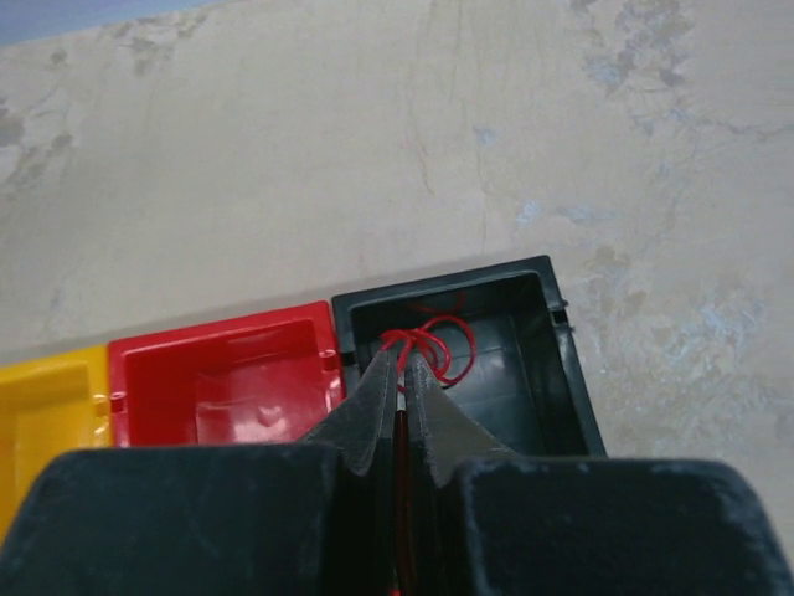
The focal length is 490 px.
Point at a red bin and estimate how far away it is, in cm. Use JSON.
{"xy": [257, 378], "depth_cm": 32.5}
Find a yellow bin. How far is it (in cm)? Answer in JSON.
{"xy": [53, 397], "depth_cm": 30.3}
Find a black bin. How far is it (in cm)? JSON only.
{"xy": [525, 391], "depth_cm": 31.8}
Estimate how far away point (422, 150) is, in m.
0.37
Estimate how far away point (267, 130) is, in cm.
37.5
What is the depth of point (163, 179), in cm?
36.7
